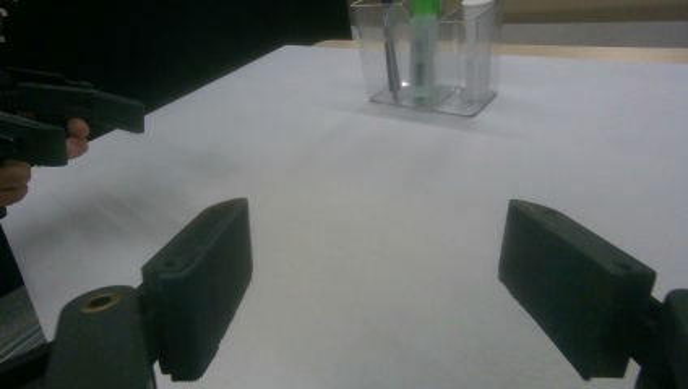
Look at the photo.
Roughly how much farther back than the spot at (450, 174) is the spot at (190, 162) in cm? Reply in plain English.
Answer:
Just about 10.1 centimeters.
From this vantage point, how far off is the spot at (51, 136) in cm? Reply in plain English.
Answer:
Around 19.6 centimeters.
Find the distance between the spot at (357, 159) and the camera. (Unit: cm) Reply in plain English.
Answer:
About 31.4 centimeters from the camera.
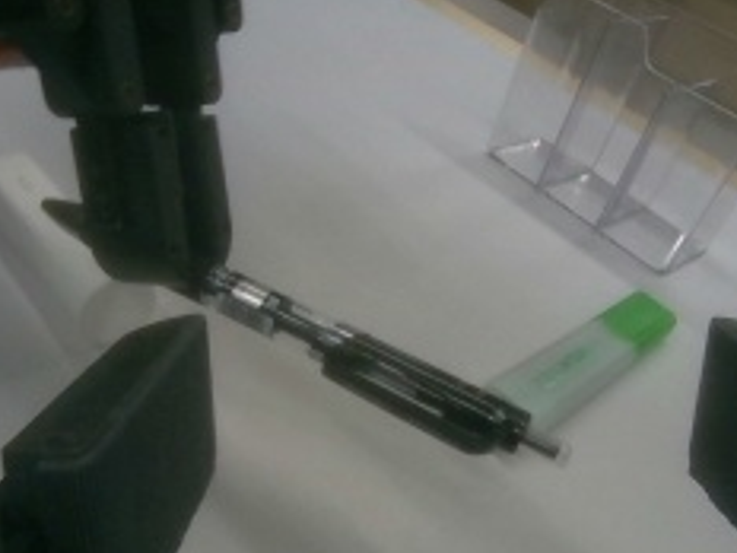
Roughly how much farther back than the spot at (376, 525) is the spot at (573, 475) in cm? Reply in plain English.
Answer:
Just about 3.2 centimeters.
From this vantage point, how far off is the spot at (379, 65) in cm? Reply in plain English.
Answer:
Around 47.5 centimeters.
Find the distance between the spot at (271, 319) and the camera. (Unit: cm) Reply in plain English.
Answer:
About 17.3 centimeters from the camera.
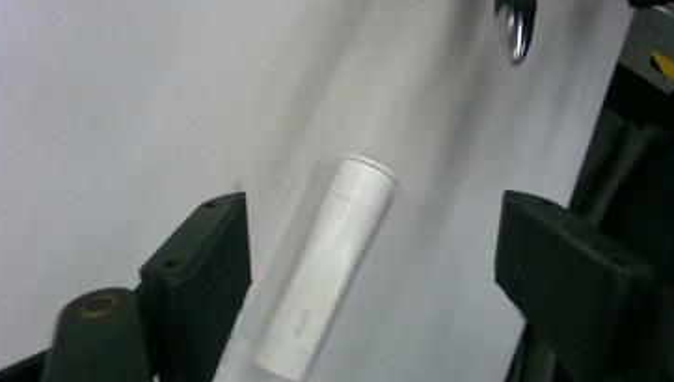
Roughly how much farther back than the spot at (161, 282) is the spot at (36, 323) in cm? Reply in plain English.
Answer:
Just about 9.0 centimeters.
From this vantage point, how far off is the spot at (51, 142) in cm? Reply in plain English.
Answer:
Around 16.6 centimeters.
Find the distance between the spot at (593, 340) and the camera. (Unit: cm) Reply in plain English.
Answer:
About 6.8 centimeters from the camera.
